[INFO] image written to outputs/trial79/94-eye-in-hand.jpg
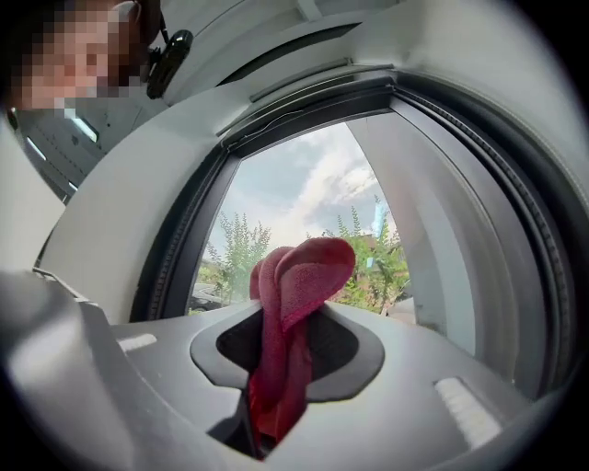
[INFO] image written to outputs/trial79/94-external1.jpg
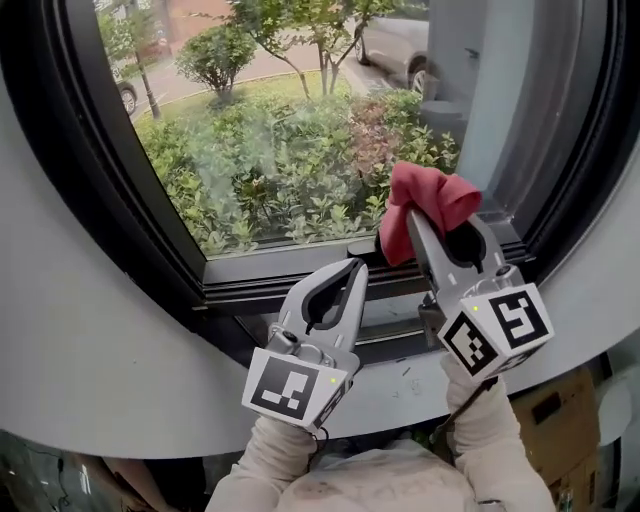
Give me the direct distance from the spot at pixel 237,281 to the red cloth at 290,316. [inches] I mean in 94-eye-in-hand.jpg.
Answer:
About 137in.
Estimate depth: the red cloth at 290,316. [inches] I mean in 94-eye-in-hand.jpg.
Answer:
The depth is 3in.
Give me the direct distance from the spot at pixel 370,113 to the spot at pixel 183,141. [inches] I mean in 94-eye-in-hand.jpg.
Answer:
Best guess: 27in.
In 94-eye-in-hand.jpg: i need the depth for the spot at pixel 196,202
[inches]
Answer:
About 14in.
